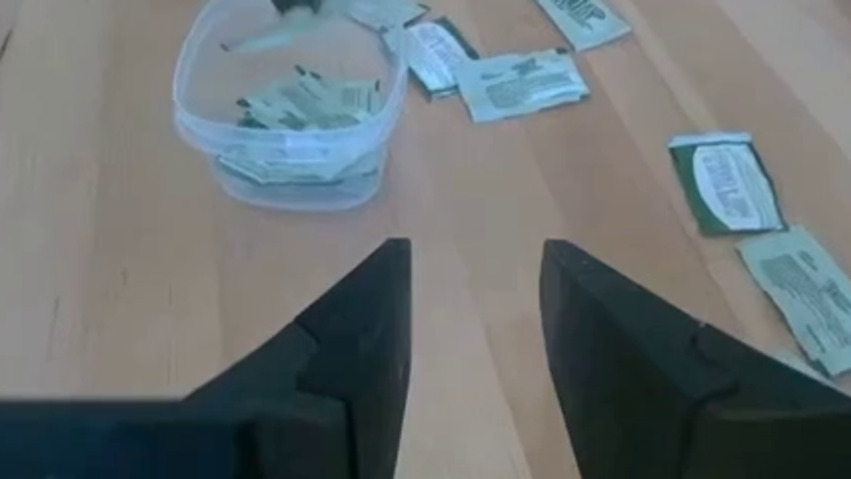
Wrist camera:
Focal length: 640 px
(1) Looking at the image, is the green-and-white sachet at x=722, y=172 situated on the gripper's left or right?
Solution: right
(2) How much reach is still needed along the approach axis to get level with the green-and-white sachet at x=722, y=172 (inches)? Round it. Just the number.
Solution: 7
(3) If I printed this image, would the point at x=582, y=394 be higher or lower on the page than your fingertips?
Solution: lower
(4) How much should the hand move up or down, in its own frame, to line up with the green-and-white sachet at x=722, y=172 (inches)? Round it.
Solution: 2 down
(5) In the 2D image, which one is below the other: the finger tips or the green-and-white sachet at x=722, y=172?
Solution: the finger tips
